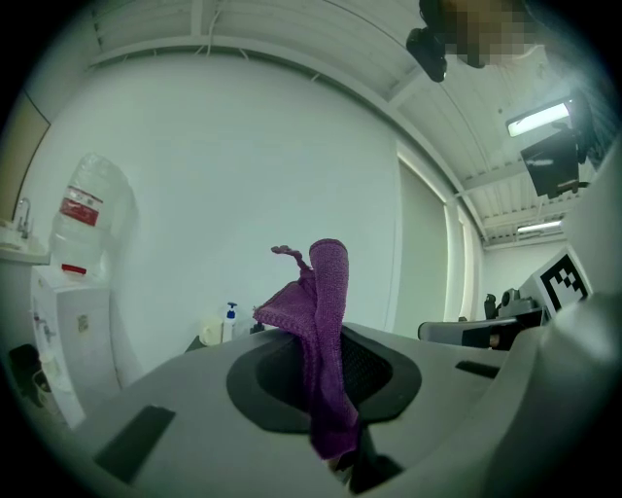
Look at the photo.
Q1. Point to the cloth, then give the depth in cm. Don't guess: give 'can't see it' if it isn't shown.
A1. column 321, row 341, 8 cm

